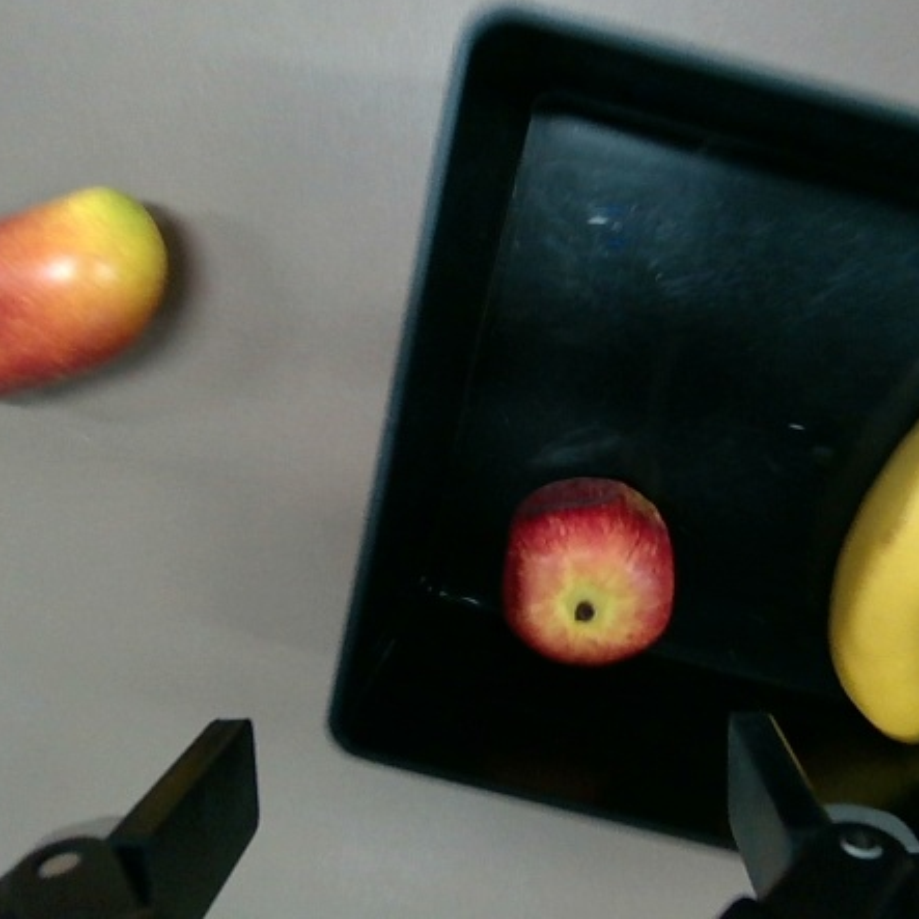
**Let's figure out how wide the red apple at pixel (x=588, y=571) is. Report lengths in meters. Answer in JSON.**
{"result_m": 0.063}

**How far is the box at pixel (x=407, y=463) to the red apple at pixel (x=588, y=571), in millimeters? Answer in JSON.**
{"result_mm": 75}

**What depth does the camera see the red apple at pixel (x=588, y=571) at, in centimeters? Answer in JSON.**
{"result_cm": 28.6}

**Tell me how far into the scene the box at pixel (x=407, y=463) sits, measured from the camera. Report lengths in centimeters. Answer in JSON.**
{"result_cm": 26.9}

